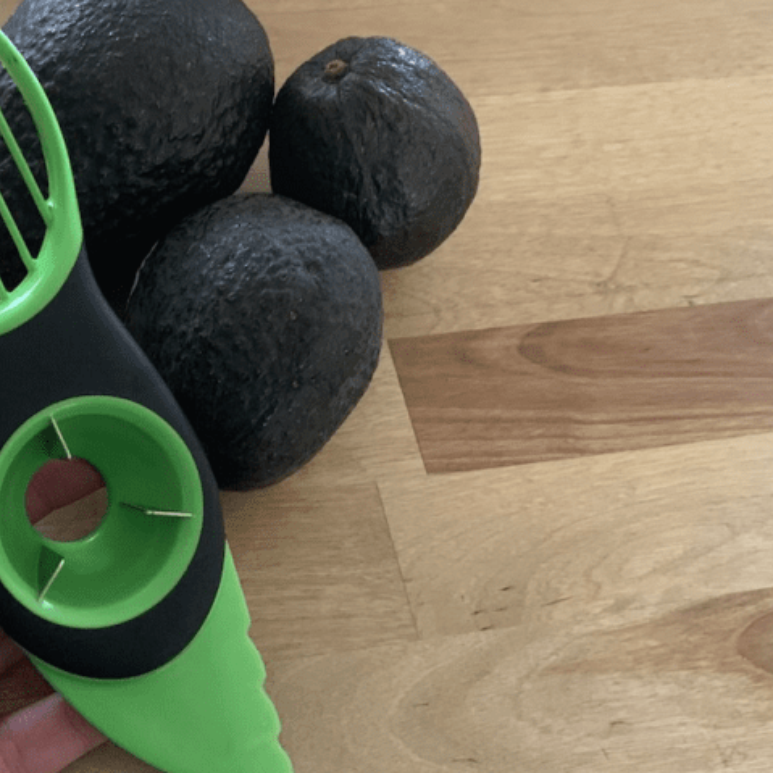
Prompt: From the viewpoint of this shot, is the black plastic at [12, 397] under 20 cm away?
Response: No.

Prompt: Please compute the straight-line distance between the green plastic at [125, 528] and the black plastic at [12, 397]. Tell me briefly.
Response: That's roughly 4.7 cm.

Prompt: Estimate depth: the avocado at [260, 330]. Tell me briefly.
Response: Around 40.1 cm.

Prompt: For this image, determine the depth of the green plastic at [125, 528]. Tell me briefly.
Response: It's 41.4 cm away.

Prompt: The surface at [350, 533]: less than 79 cm from camera?
Response: Yes.

Prompt: Compute the depth of the surface at [486, 289] in camera coordinates. Tell me briefly.
Response: Maybe 47.9 cm.

